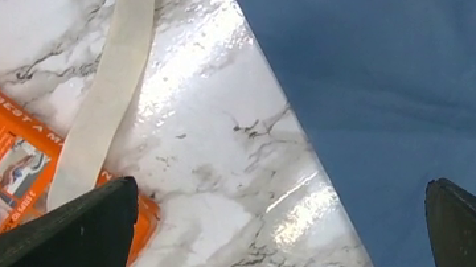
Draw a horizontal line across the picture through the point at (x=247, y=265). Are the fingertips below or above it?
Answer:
above
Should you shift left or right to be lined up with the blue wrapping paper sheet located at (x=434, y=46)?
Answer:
right
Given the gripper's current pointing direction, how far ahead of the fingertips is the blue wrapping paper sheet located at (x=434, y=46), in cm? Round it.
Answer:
roughly 15 cm
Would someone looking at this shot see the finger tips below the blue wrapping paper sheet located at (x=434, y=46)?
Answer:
yes
